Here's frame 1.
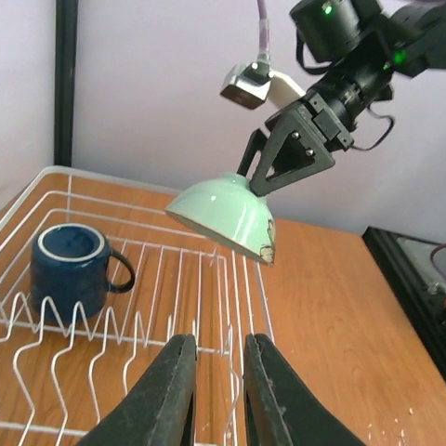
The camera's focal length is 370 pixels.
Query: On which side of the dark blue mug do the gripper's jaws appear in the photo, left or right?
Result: right
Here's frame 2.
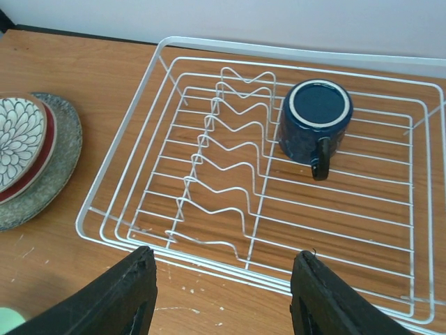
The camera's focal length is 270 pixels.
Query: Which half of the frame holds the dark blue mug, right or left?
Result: right
